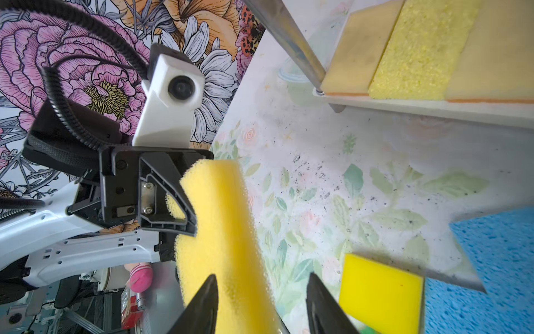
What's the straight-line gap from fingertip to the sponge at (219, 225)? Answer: 1.5 in
